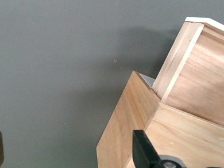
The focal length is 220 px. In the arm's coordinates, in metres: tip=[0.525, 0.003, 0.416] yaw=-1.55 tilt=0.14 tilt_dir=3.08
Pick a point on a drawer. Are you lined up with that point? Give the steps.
Drawer: at (219, 87)
Going straight down, the gripper lands at: (80, 48)
Offset right in the picture ≈ 0.301 m
Offset up in the picture ≈ -0.072 m
Picture right, in the arm's axes = (cos(yaw), sin(yaw)) = (cos(-1.55), sin(-1.55)) = (0.021, -1.000)
Picture up, in the arm's axes = (-sin(yaw), cos(yaw)) = (1.000, 0.021)
Move = offset right * picture right + offset up * picture up = 0.301 * (0.021, -1.000) + (-0.072) * (1.000, 0.021) = (-0.066, -0.303) m
Target = tip + move = (0.525, 0.003) + (-0.066, -0.303) = (0.459, -0.300) m
Distance to move = sqrt((-0.066)^2 + (-0.303)^2) = 0.310 m
Lined up (within 0.02 m)? 0.310 >= 0.02, so no
